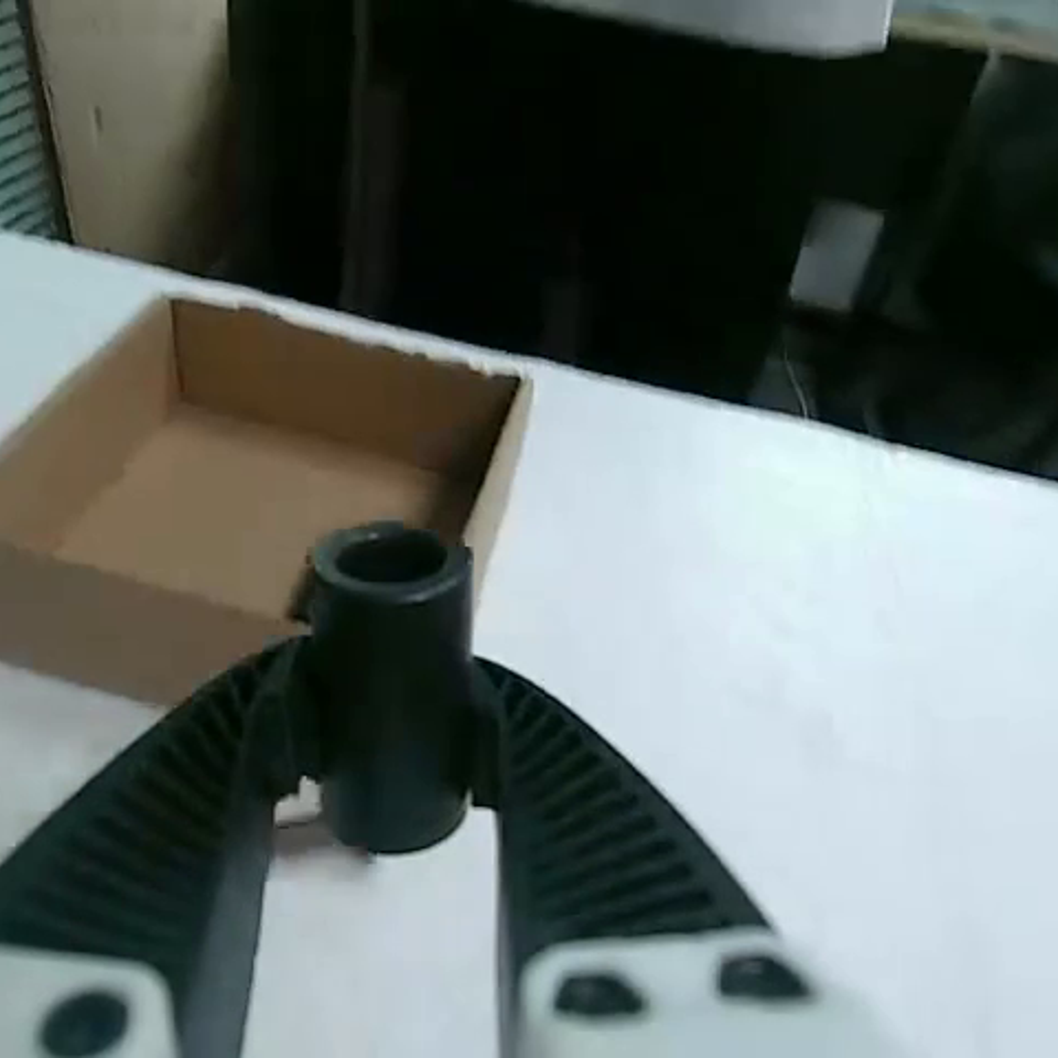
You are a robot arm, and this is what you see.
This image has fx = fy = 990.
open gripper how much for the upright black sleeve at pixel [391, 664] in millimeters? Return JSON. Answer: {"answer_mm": 22}
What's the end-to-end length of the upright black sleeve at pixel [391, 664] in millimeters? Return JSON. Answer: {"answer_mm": 45}
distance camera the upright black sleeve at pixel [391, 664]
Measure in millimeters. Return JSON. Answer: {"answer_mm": 121}
